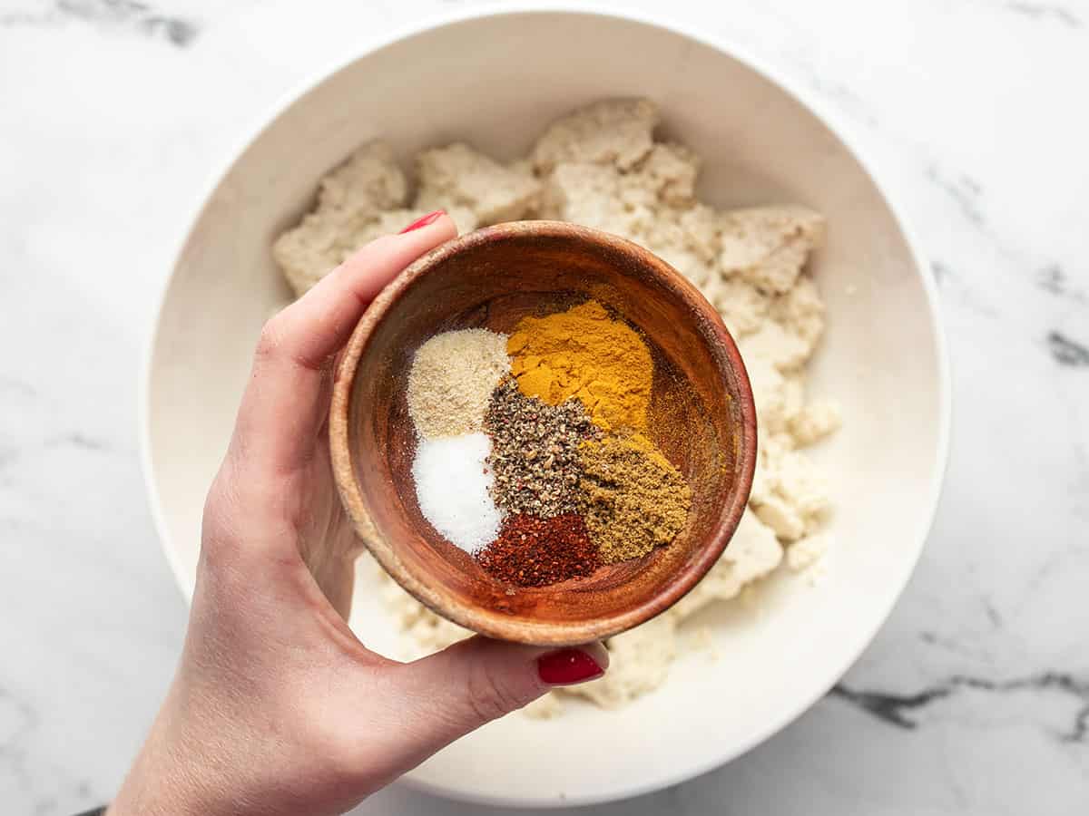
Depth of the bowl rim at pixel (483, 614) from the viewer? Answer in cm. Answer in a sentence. Seen from the camera, the bowl rim at pixel (483, 614) lies at a depth of 31.1 cm.
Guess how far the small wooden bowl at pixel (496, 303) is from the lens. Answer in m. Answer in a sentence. The camera sees the small wooden bowl at pixel (496, 303) at a depth of 0.357 m.
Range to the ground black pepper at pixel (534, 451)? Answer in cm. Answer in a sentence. The camera is separated from the ground black pepper at pixel (534, 451) by 33.2 cm.
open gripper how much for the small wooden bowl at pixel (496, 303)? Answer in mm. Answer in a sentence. The breadth of the small wooden bowl at pixel (496, 303) is about 95 mm.
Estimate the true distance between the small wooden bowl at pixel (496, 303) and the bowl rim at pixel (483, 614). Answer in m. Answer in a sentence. The segment joining the small wooden bowl at pixel (496, 303) and the bowl rim at pixel (483, 614) has a length of 0.083 m.
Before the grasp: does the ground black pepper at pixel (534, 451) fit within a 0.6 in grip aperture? No
